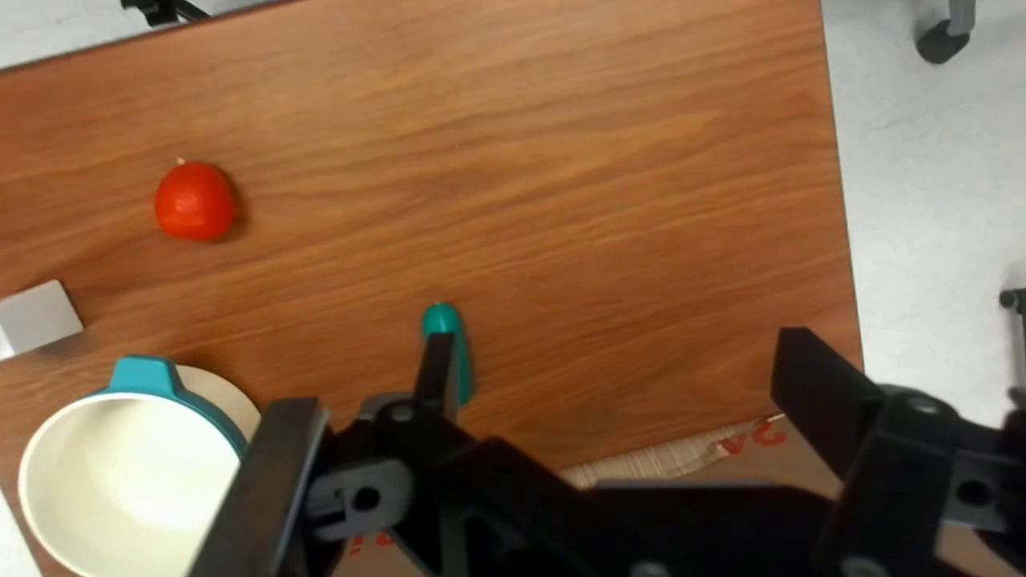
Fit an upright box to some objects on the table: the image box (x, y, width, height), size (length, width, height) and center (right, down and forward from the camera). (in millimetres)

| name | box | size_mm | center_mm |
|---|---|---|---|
| red tomato | [155, 162, 81, 78] | [44, 39, 27] | [-185, -53, 353] |

